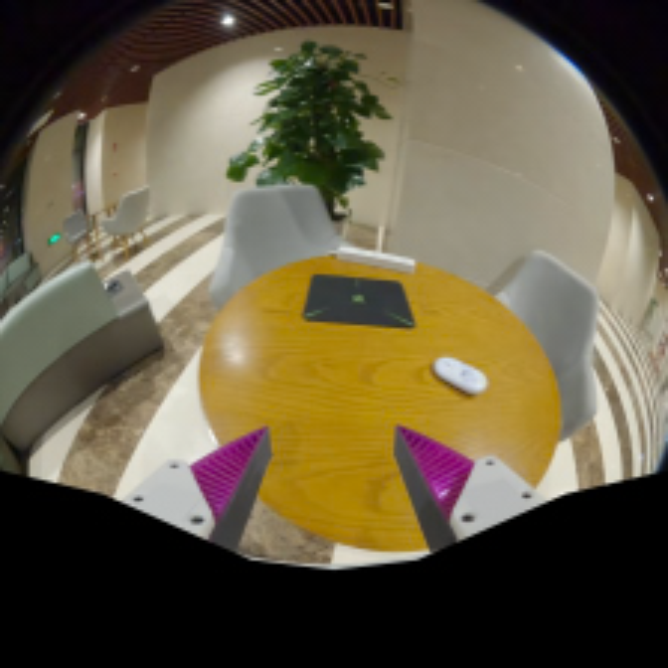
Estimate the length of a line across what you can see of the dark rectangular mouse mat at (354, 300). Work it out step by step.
True size ≈ 24.4 cm
Endpoints: (307, 296), (408, 305)
Size in pixels = √((408 − 307)² + (305 − 296)²) = 101 px
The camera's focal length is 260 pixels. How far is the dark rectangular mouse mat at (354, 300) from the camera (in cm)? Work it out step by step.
Distance = focal length × true size / size in pixels = 260 × 24.4 / 101 = 62.8 cm
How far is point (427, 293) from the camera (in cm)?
67.6
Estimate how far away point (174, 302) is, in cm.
185.3
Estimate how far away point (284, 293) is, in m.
0.622
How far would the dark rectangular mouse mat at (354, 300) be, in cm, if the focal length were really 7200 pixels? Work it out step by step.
Distance = focal length × true size / size in pixels = 7200 × 24.4 / 101 = 1739.4 cm
